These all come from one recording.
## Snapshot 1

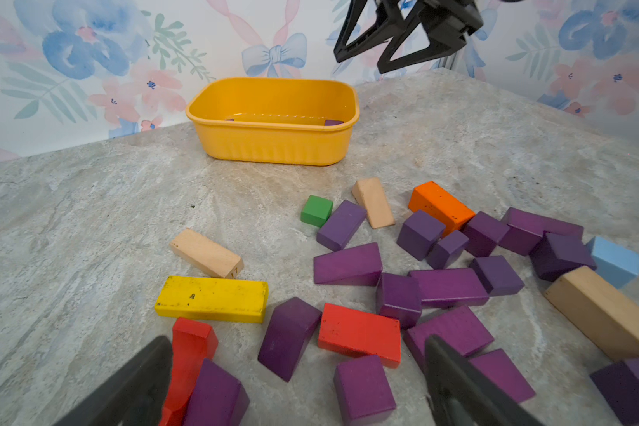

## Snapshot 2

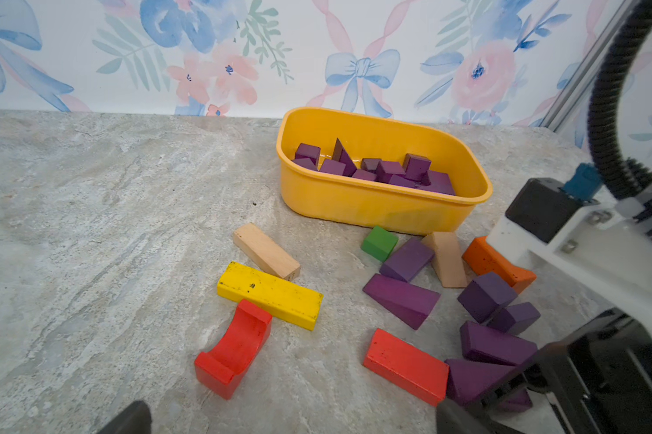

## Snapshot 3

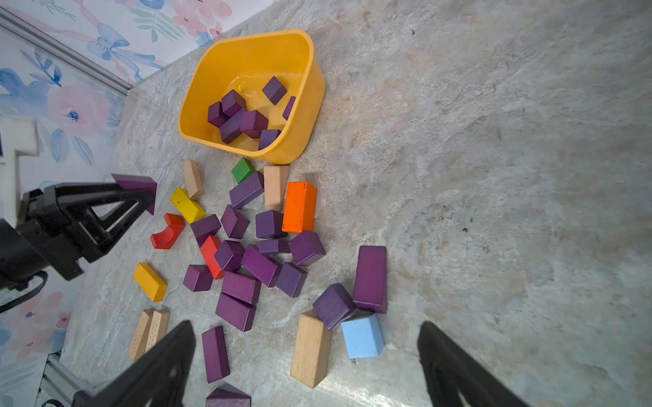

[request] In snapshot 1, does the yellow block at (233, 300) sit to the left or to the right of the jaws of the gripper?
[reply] left
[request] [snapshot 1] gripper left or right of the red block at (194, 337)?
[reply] right
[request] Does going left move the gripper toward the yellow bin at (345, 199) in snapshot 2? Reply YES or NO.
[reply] NO
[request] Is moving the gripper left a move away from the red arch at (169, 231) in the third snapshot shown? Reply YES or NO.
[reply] NO
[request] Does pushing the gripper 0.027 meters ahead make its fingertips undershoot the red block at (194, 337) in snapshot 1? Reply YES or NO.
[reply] YES
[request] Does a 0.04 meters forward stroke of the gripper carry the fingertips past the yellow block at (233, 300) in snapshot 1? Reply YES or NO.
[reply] NO
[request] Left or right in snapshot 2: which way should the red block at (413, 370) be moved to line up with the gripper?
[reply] left
